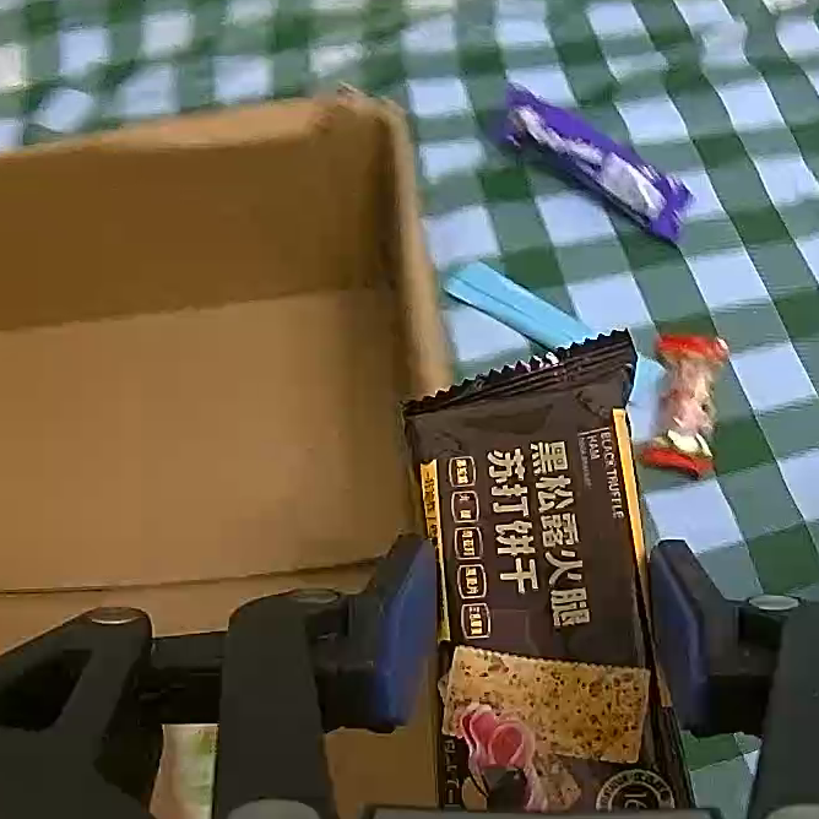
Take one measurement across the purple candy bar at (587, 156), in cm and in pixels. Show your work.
Physical span ≈ 10.7 cm
Opposite edges: (506, 107), (683, 215)
Span in pixels = √((683 − 506)² + (215 − 107)²) = 207 px
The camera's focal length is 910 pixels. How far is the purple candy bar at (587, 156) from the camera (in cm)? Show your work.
Distance = focal length × physical span / span in pixels = 910 × 10.7 / 207 = 47.0 cm
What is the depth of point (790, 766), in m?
0.067
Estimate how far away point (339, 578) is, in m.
0.320
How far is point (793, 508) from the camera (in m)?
0.367
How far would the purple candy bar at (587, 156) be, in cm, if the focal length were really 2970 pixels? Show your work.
Distance = focal length × physical span / span in pixels = 2970 × 10.7 / 207 = 153.5 cm
